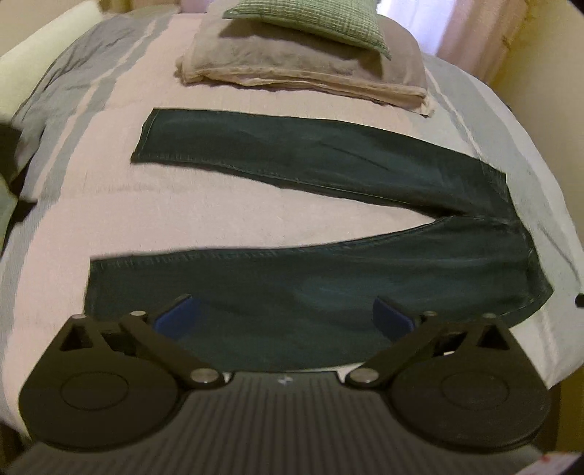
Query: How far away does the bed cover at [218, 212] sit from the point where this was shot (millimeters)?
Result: about 448 mm
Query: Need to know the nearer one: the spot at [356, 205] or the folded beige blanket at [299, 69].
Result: the spot at [356, 205]
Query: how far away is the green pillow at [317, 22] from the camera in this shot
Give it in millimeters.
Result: about 521 mm
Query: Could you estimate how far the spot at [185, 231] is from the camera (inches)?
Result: about 16.7 in
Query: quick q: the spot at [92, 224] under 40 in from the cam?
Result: yes
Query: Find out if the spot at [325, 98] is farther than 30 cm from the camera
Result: yes
